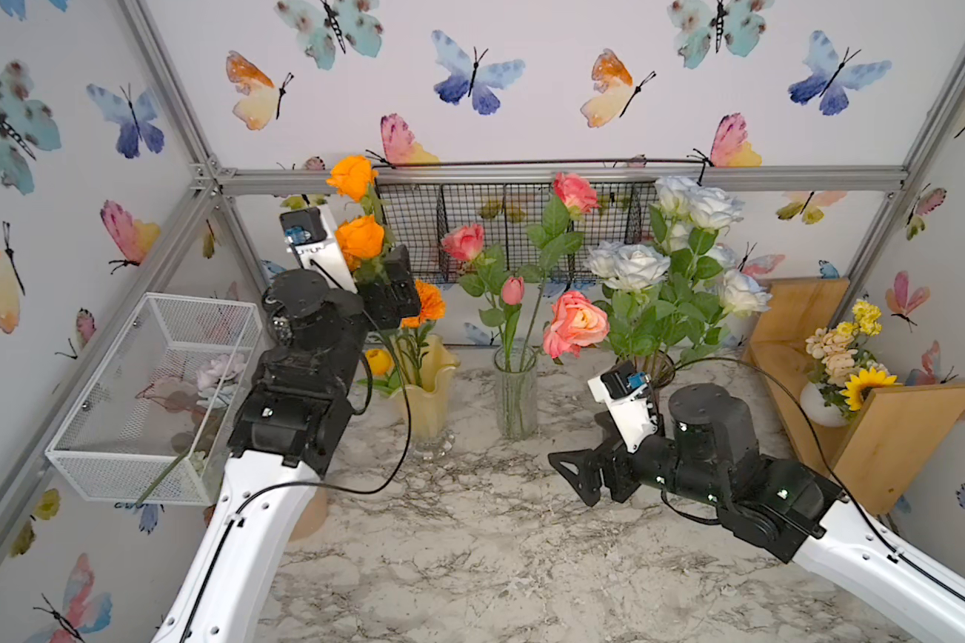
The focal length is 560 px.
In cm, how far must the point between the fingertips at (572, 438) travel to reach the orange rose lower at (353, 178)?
50.8
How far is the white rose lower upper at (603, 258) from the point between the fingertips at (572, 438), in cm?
28.5
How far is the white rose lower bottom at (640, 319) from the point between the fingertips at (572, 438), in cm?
24.9
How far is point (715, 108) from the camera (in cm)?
89.6
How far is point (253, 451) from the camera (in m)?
0.465
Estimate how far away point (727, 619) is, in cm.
86.5
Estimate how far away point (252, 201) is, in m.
1.006
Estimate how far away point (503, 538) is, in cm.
95.0
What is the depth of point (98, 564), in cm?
70.6
